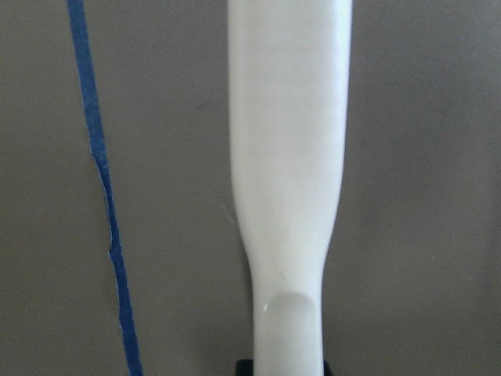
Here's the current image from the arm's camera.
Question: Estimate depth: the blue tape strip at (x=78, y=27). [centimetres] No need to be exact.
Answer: Around 22cm.

